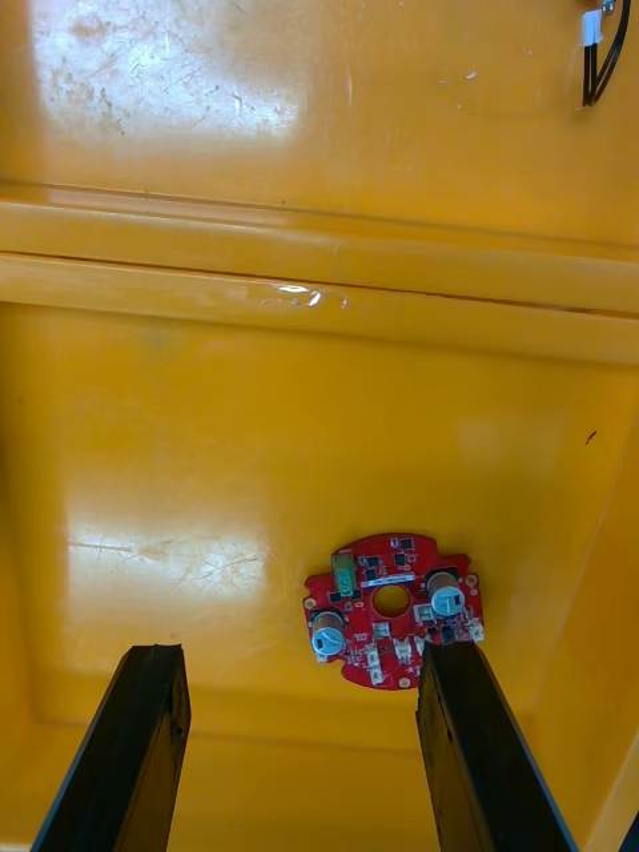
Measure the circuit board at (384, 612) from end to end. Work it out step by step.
Physical span ~ 9.1 cm
Edges: (307, 622), (481, 600)
Span in the image = sqrt((481 - 307)**2 + (622 - 600)**2) = 175 px
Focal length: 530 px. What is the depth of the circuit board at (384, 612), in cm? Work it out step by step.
Distance from the camera = focal length * physical span / span in the image = 530 * 9.1 / 175 = 27.6 cm
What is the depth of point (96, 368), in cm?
23.8
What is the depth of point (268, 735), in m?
0.320
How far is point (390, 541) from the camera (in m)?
0.263
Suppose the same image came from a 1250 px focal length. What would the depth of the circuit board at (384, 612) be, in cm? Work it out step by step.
Distance from the camera = focal length * physical span / span in the image = 1250 * 9.1 / 175 = 65.0 cm
